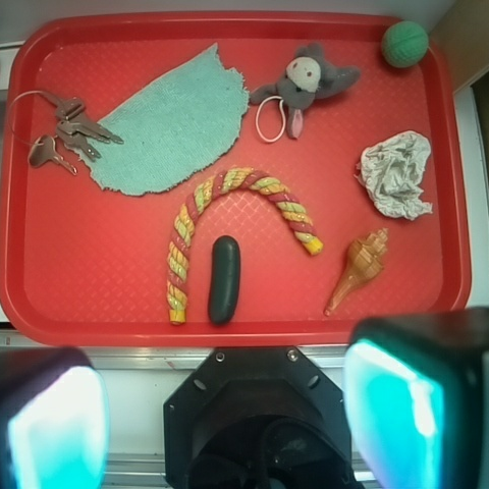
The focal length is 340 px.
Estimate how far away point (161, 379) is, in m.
0.30
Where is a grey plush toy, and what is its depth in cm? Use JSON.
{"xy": [305, 80], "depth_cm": 28.4}
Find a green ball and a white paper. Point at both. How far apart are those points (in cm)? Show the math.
Green ball: pixel (405, 43), depth ≈ 29.7 cm
White paper: pixel (397, 172), depth ≈ 29.5 cm
Difference in the image plane ≈ 12.5 cm
Depth difference = 29.7 − 29.5 = 0.2 cm
Straight-line distance = √(difference in the image plane² + depth difference²) = √(12.5² + 0.2²) = 12.5 cm
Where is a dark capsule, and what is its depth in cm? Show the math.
Location: (223, 277)
Edges: (221, 324), (228, 236)
Size in the image = √((228 − 221)² + (324 − 236)²) = 88 px
Actual size ≈ 7.5 cm
Depth = focal length × actual size / size in the image = 340 × 7.5 / 88 = 29.0 cm
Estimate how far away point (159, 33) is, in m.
0.32
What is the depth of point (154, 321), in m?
0.30
